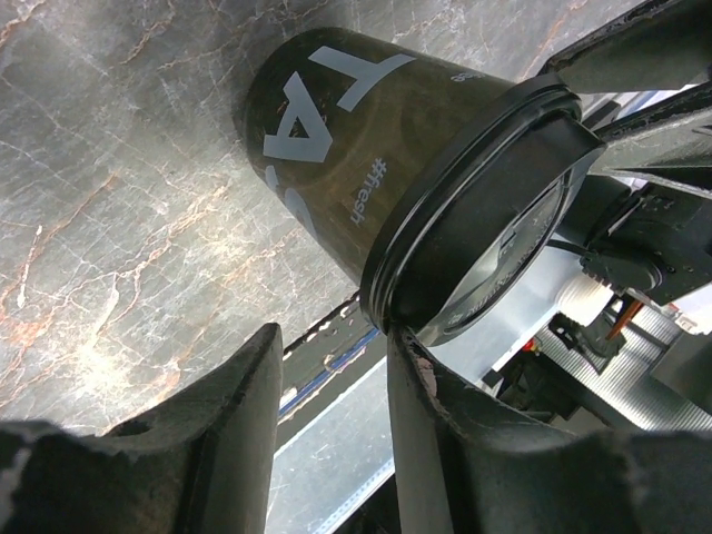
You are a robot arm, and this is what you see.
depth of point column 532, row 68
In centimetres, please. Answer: 31.1
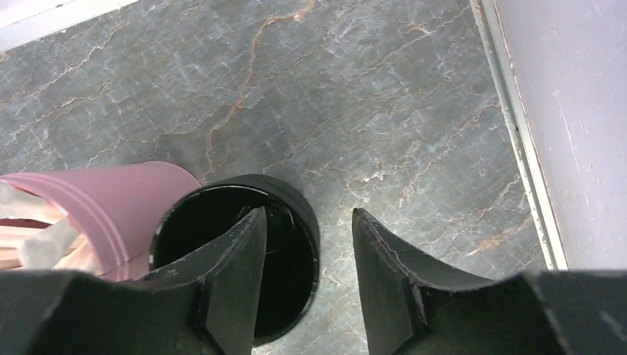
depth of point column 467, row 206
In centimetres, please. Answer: 30.2
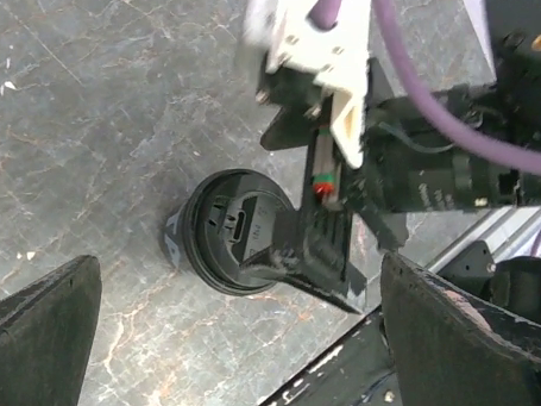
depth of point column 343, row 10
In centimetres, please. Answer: 17.7
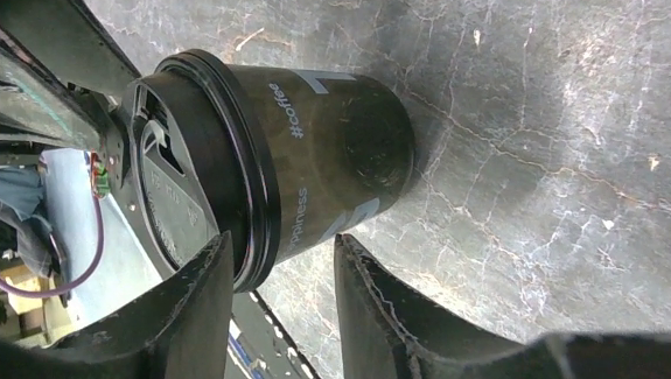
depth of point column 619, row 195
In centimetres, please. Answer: 16.9
